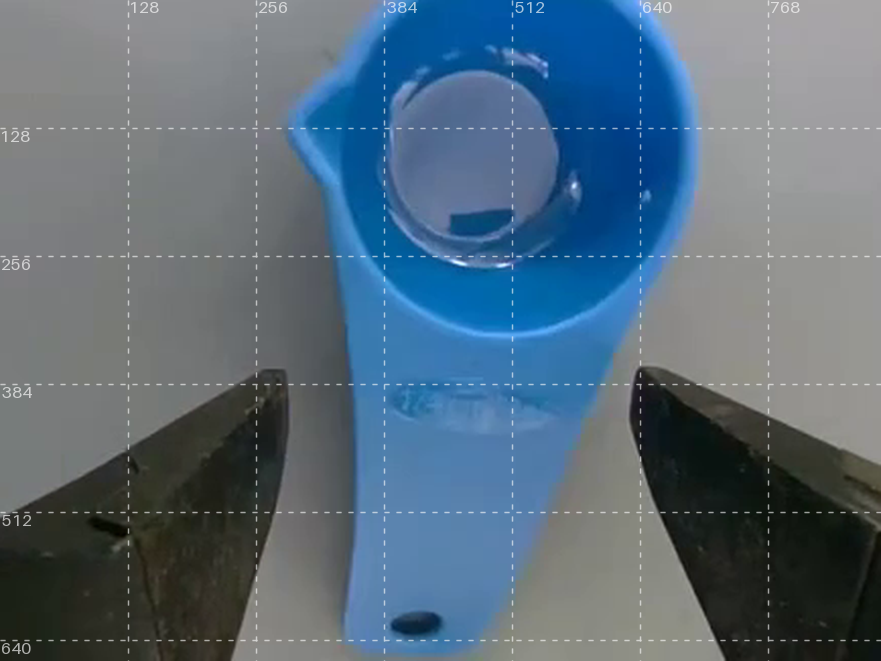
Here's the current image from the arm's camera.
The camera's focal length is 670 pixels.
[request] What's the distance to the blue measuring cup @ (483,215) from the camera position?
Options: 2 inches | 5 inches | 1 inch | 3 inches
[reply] 5 inches
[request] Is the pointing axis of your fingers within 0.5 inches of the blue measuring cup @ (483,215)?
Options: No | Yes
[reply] No
